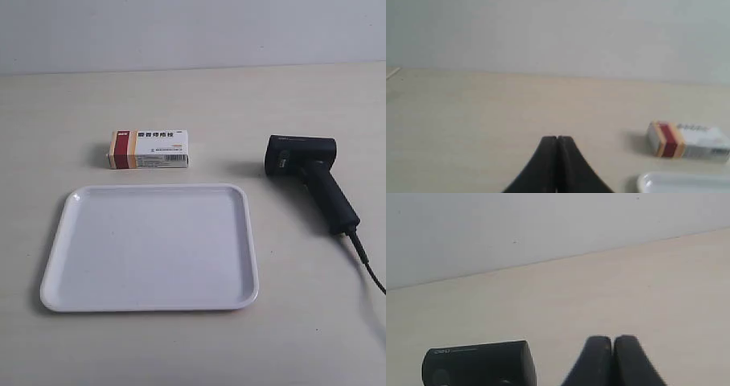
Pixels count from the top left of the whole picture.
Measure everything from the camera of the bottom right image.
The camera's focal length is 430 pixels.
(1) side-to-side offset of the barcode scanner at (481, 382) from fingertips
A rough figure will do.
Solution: My estimate is 0.12 m to the left.
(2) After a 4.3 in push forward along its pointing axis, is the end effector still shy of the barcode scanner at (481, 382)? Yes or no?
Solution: Yes.
